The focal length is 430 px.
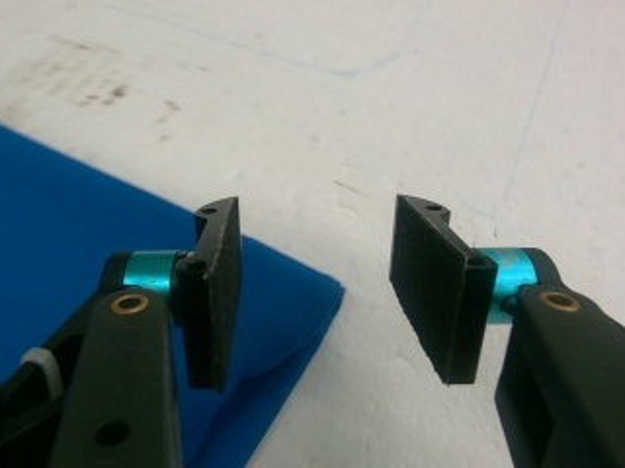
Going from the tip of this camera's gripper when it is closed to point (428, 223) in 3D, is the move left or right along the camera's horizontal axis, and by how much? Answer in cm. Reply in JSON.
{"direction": "right", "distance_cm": 2.6}

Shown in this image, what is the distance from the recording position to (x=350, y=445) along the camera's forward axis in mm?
131

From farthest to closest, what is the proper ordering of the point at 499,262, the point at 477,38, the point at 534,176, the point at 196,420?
the point at 477,38 > the point at 534,176 > the point at 196,420 > the point at 499,262

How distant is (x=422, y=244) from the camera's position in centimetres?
9.7

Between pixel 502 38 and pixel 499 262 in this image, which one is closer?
pixel 499 262

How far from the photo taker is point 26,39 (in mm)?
233

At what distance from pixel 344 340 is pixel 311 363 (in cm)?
1.4

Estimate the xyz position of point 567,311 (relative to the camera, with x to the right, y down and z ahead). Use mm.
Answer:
(41, 13, 72)

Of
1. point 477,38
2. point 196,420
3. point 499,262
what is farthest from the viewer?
point 477,38

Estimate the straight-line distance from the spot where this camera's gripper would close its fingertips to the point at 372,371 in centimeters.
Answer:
5.4

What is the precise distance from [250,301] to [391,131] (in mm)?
104

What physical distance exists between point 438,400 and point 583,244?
86 millimetres

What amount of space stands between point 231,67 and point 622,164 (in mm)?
187

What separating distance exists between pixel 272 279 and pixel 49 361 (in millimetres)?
95

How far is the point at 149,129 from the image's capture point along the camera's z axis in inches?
7.76

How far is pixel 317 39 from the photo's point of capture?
0.234m

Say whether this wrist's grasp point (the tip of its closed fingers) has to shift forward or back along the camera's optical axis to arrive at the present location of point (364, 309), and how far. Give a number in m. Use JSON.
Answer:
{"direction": "forward", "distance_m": 0.042}

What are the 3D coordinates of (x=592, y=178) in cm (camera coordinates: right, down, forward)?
(11.7, -2.3, 18.9)

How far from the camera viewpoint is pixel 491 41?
0.236m

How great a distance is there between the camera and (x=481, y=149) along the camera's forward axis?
0.643 feet

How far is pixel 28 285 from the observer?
0.150 m

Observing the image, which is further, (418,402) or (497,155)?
(497,155)

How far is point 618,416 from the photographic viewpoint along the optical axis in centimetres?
5.3

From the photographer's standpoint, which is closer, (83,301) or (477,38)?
(83,301)

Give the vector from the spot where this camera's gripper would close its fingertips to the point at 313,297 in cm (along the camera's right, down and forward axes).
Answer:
(0.1, 1.6, 4.0)

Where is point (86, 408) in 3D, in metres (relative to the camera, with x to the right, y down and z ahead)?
(-0.027, 0.021, 0.049)

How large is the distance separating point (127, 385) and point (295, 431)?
0.301 ft
